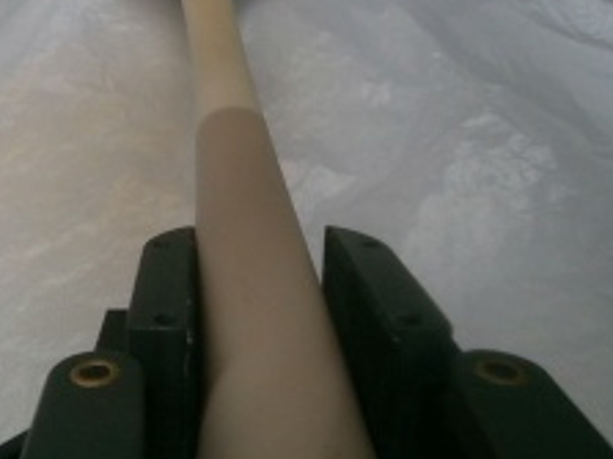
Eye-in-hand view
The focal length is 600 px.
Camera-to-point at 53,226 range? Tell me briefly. About 16.1 cm from the camera.
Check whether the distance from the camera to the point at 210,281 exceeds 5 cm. yes
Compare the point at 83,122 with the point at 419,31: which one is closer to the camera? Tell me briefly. The point at 83,122 is closer.
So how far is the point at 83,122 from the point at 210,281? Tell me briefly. Approximately 11.6 cm.
